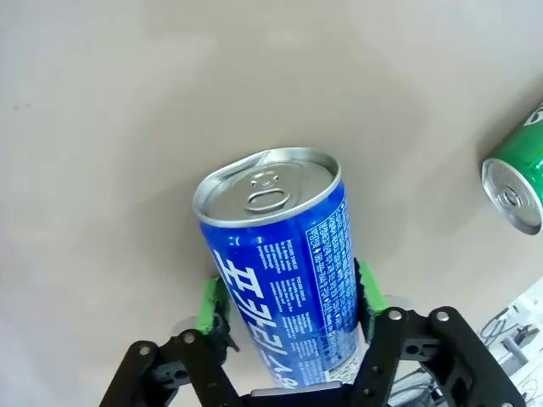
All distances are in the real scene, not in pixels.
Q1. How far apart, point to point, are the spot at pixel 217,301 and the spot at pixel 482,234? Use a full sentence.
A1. The segment joining the spot at pixel 217,301 and the spot at pixel 482,234 has a length of 177 mm.

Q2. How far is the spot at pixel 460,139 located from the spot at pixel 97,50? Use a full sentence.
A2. The actual distance between the spot at pixel 460,139 and the spot at pixel 97,50 is close to 173 mm.

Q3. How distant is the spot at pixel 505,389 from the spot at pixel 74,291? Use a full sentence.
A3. The real-world distance between the spot at pixel 74,291 and the spot at pixel 505,389 is approximately 195 mm.

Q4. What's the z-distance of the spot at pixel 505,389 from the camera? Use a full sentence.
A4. Relative to the camera, the spot at pixel 505,389 sits at a depth of 59 mm.

